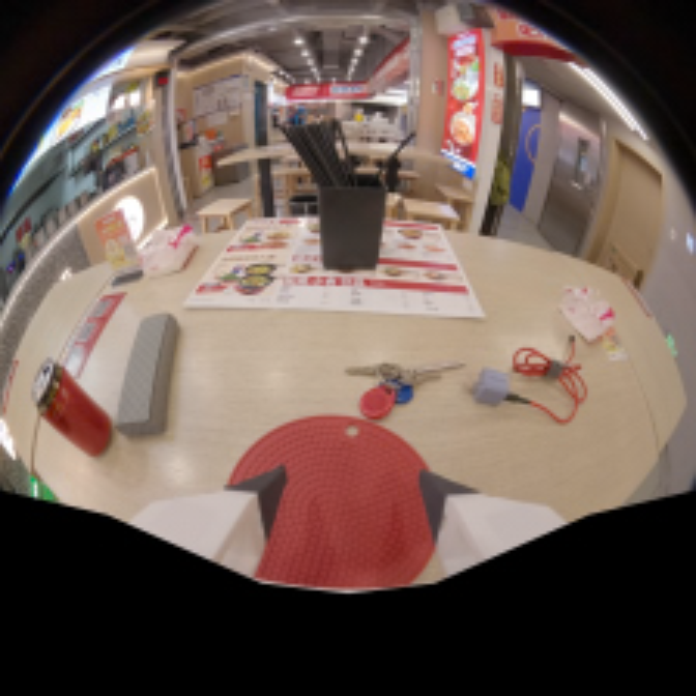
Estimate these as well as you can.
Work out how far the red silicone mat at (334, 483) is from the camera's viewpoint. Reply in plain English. The red silicone mat at (334, 483) sits 19.9 cm from the camera.
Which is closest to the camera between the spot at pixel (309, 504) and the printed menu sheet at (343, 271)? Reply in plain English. Of the spot at pixel (309, 504) and the printed menu sheet at (343, 271), nearest the camera position is the spot at pixel (309, 504).
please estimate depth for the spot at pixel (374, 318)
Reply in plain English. The distance between the lens and the spot at pixel (374, 318) is 32.6 cm.
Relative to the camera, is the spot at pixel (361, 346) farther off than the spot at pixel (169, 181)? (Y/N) N
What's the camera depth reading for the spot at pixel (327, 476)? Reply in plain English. The distance between the camera and the spot at pixel (327, 476) comes out to 20.2 cm.
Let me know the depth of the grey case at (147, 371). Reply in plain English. Seen from the camera, the grey case at (147, 371) lies at a depth of 23.4 cm.
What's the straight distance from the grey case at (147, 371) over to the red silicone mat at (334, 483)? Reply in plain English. Straight-line distance, the grey case at (147, 371) to the red silicone mat at (334, 483): 22.5 cm.
